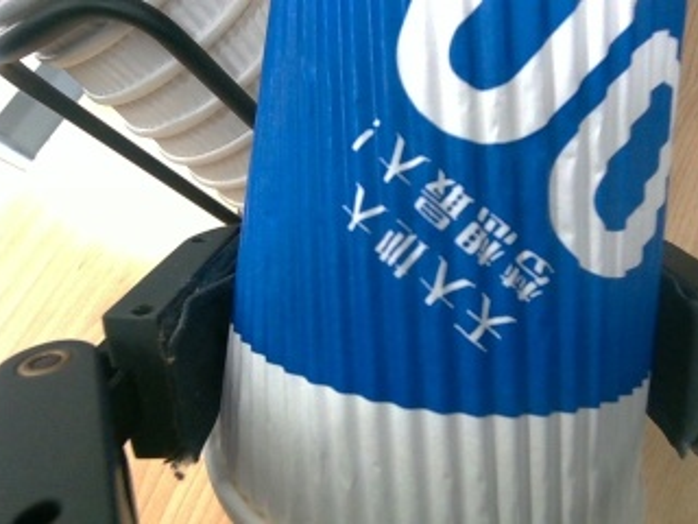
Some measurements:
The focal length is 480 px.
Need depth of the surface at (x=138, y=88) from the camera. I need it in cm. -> 13.8 cm
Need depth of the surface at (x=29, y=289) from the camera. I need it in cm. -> 35.2 cm
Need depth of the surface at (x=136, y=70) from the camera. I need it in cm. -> 13.4 cm
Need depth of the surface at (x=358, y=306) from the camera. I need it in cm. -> 5.7 cm
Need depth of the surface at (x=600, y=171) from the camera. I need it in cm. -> 5.2 cm
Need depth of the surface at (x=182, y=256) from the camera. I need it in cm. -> 8.6 cm
